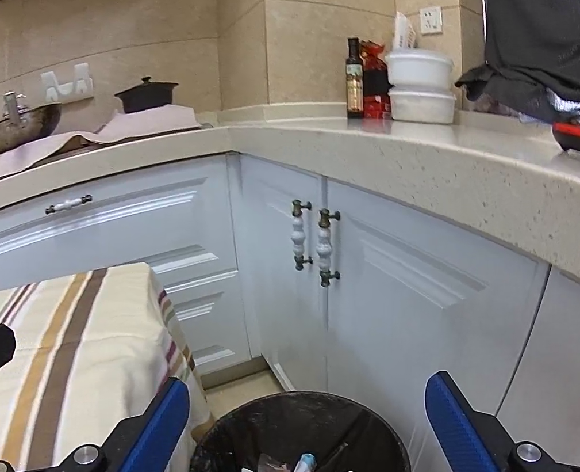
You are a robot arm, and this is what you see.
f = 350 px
**Can you see a speckled counter?**
yep

**The black-lined trash bin at pixel [210, 455]: more than 0.2m from the lens or not?**
yep

**Tell me the distance between the camera and the point at [505, 197]. Measure in meters.**
0.213m

